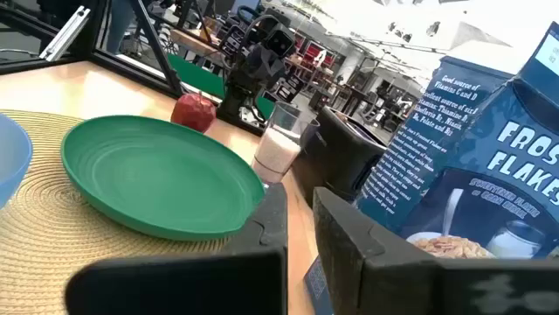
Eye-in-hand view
how far till the fingertips are even with the green plate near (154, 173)
(Unit: inches) Say it as you would aloud.
ten inches

How far do I need to slide sideways to line up with the green plate? (Unit: inches) Say it as you would aloud.
seven inches to the left

